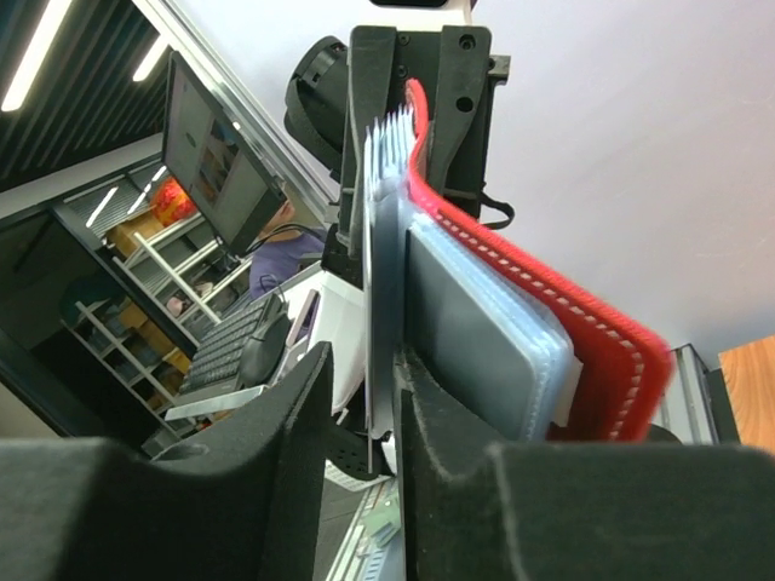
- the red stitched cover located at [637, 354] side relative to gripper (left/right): right
